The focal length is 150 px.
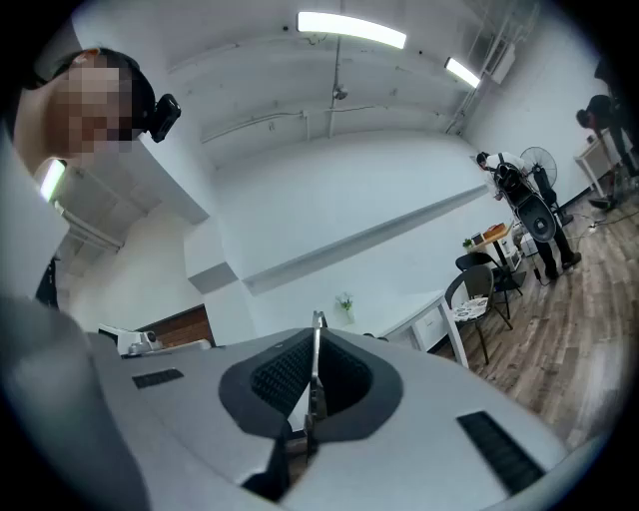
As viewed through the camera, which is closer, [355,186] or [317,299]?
[317,299]

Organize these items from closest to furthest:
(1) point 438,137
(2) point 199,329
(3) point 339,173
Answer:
(2) point 199,329
(3) point 339,173
(1) point 438,137

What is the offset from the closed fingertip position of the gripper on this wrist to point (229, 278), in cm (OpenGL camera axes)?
(-79.1, -16.0, -109.9)

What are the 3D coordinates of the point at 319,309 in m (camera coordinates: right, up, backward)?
(-0.005, -0.508, -1.341)

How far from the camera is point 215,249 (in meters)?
1.135

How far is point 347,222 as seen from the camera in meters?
1.449

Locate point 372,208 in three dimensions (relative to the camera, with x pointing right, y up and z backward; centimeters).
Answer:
(56.5, 49.6, -150.6)

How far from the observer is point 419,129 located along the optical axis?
7.095 ft

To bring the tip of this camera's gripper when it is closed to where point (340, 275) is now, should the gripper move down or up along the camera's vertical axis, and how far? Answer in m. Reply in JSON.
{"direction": "down", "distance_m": 0.153}

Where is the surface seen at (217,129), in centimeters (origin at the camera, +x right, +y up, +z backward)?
(-124.7, 153.4, -129.9)

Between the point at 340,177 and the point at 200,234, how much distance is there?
1.607m

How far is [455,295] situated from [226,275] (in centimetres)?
220.4

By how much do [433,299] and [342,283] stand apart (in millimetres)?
801

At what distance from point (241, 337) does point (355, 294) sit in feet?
3.556

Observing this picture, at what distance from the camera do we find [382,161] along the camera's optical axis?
176.0 centimetres

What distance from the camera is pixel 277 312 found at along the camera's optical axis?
52.25 inches

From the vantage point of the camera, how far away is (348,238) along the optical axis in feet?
4.725

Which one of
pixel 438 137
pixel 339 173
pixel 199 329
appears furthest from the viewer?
pixel 438 137

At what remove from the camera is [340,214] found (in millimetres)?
1477

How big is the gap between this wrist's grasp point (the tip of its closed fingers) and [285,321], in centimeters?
135.9

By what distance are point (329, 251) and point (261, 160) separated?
1.532m

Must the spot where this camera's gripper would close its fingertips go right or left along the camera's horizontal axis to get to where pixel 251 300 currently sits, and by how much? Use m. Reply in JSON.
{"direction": "left", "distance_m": 0.621}

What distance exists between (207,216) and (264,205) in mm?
587

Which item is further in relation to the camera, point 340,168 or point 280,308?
point 340,168

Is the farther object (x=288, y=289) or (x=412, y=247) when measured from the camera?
(x=412, y=247)

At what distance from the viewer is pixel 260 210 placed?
4.891ft

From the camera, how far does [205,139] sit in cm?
128.8
